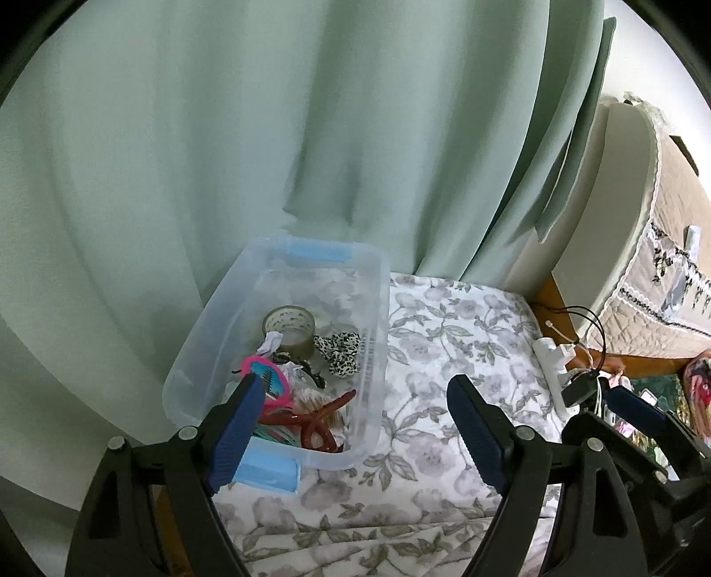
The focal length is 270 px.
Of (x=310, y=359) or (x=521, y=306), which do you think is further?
(x=521, y=306)

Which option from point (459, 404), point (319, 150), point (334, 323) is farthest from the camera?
point (334, 323)

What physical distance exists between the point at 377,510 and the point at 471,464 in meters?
0.155

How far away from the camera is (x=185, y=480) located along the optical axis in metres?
0.053

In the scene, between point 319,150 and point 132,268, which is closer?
point 132,268

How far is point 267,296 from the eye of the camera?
0.446 meters

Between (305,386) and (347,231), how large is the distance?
312mm

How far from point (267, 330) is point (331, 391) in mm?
137

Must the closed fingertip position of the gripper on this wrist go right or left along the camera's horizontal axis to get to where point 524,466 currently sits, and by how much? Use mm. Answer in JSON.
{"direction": "right", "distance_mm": 48}

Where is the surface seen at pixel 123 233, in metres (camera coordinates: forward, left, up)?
(0.217, 0.258, 0.080)

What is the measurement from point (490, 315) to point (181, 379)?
1.896 feet

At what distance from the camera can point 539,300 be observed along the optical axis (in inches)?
21.84

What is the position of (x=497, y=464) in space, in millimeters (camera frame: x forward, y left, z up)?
(64, -43, -48)

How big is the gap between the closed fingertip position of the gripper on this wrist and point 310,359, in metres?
0.294

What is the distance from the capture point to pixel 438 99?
333 mm

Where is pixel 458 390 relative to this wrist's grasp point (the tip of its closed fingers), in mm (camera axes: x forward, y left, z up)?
(-28, -44, -1)

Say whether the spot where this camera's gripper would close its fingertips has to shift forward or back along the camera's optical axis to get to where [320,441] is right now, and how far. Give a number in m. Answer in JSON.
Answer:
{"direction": "forward", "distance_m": 0.143}

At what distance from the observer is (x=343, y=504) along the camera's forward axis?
0.285 metres

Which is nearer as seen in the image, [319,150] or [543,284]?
[319,150]

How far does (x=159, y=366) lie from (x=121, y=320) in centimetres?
11.4

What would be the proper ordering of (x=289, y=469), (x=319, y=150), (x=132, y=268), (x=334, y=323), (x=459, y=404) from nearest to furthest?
(x=459, y=404), (x=289, y=469), (x=132, y=268), (x=319, y=150), (x=334, y=323)

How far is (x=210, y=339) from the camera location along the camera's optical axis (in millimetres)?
292

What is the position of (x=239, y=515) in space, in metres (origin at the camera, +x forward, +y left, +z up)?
(0.253, 0.149, -0.275)

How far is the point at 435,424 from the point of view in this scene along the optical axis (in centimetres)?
37.8

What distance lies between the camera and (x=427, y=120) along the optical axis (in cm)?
36.0

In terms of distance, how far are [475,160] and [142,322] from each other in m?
0.550

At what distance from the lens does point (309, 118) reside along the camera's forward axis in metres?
0.377
